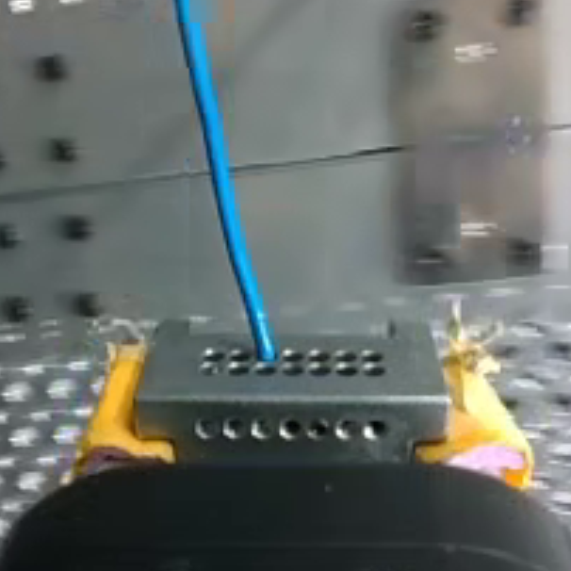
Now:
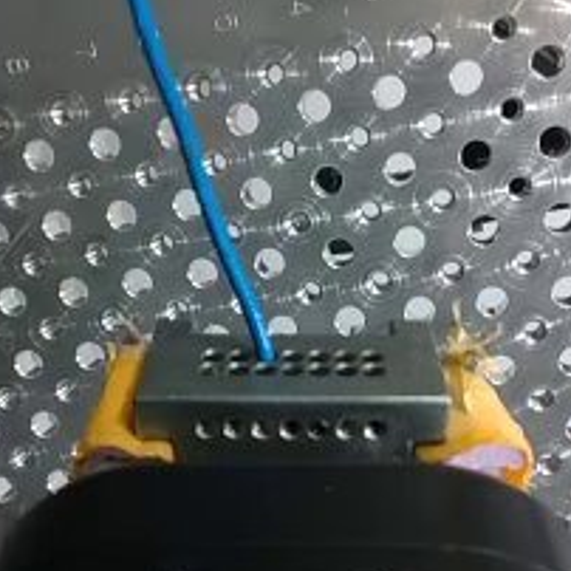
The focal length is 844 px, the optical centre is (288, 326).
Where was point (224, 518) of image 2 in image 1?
on the gripper
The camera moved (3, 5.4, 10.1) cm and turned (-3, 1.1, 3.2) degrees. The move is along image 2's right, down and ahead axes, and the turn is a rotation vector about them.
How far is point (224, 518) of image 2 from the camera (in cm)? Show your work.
Same point in image 1: it moves with the camera, so can't triangulate
Depth by eye ≈ 8.0 cm
